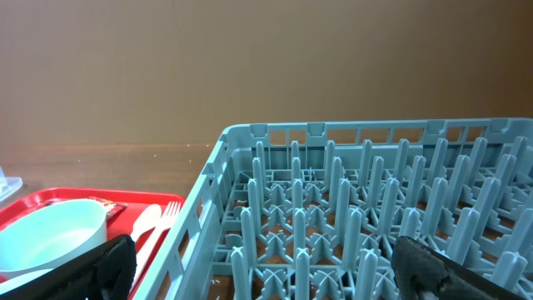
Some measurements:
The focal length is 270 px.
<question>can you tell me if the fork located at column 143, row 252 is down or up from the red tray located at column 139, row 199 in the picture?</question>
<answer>down</answer>
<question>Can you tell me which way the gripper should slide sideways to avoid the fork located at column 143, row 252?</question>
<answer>right</answer>
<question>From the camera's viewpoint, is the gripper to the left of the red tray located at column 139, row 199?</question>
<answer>nope</answer>
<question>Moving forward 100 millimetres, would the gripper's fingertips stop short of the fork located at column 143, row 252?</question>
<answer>yep</answer>
